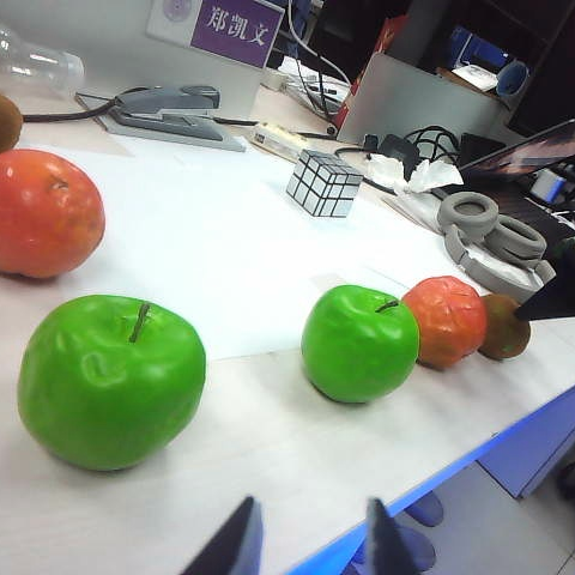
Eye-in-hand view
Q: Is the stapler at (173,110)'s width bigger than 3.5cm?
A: Yep.
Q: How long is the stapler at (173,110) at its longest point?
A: Best guess, 10.9cm.
